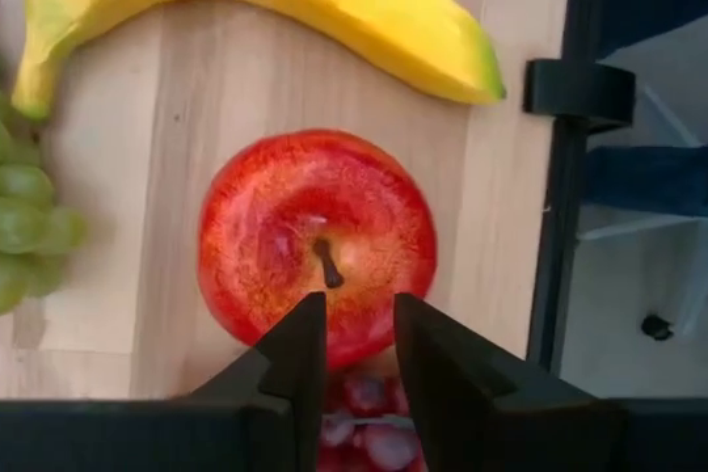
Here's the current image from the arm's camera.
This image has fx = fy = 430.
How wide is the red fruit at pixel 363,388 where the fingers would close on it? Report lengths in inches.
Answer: 0.6 in
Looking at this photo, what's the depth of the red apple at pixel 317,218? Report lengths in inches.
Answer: 5.1 in
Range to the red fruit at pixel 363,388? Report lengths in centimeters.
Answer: 16.3 cm
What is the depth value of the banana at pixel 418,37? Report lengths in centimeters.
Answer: 16.3 cm
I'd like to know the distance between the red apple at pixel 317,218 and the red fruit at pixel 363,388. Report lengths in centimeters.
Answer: 7.4 cm
